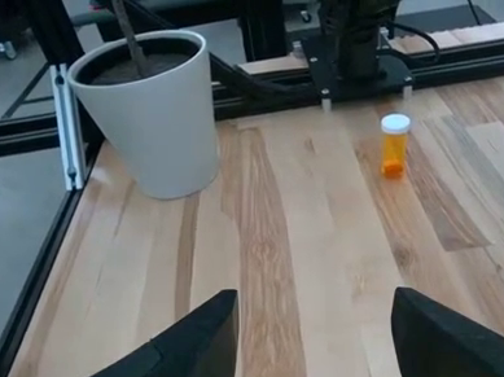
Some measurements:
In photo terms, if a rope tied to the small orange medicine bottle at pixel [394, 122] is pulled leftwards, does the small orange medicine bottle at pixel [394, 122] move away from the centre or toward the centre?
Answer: Toward the centre
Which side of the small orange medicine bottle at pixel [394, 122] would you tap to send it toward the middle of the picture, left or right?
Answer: Right
